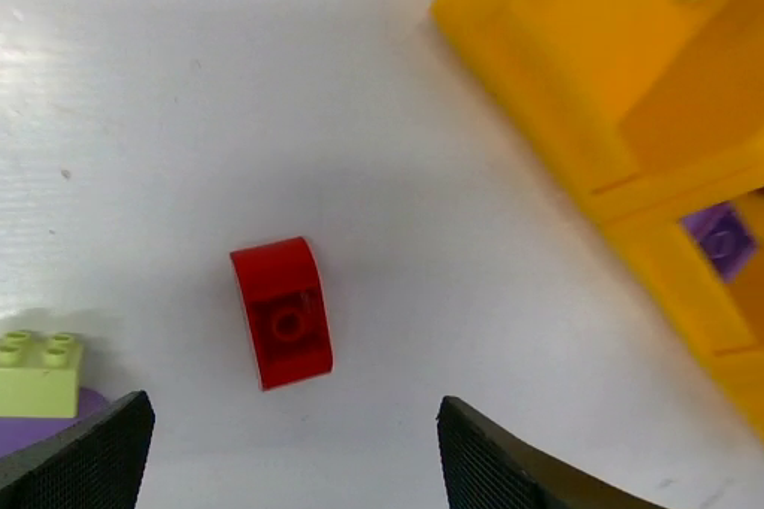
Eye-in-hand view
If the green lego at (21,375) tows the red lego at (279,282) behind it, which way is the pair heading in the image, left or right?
left
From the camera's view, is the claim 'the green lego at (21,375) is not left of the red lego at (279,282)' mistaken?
yes
